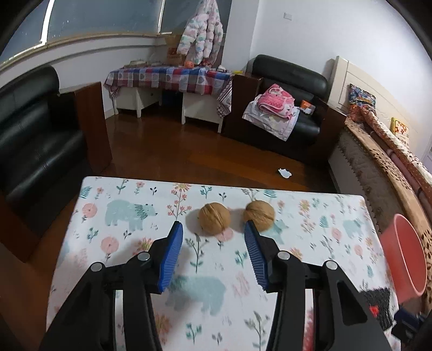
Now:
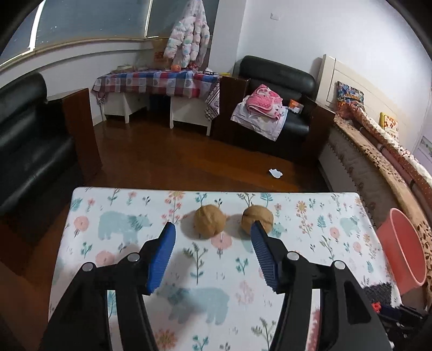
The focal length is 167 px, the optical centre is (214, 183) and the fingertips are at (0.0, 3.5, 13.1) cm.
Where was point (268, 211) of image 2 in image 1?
[271, 208]
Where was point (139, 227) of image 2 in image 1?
[145, 216]
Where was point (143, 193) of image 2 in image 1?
[150, 184]
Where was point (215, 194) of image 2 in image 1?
[220, 188]
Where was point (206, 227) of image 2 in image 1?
[210, 222]
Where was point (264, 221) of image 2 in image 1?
[265, 217]
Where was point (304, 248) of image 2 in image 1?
[304, 247]
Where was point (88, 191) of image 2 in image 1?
[98, 180]
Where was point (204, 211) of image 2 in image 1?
[210, 208]
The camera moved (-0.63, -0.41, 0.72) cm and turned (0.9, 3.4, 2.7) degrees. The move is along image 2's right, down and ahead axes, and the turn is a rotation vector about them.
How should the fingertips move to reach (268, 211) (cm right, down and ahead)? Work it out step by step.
Same point in image 1: (271, 208)
Lens distortion: small
Corrected for the turn = (271, 208) rotated by (-0.9, -3.4, -2.7) degrees = (261, 208)
Disparity in x = 261 - 268 = -7 px, too small to triangulate
Depth ≈ 17.9 cm
Right of the camera ≈ 6.1 cm
Down from the camera ≈ 3.2 cm
From the fingertips = (right, down, depth) - fingertips = (6.1, 3.2, 17.9) - (0.0, 3.5, 13.1) = (6.1, -0.3, 4.8) cm
Would closing now pinch that exact spot? no
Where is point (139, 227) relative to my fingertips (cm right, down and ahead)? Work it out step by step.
Same point in image 1: (145, 216)
Lens distortion: too large to triangulate
Depth ≈ 16.9 cm
Right of the camera ≈ -8.4 cm
Down from the camera ≈ 5.0 cm
From the fingertips = (right, down, depth) - fingertips = (-8.4, 5.0, 16.9) - (0.0, 3.5, 13.1) = (-8.4, 1.5, 3.8) cm
Would closing now pinch that exact spot? no
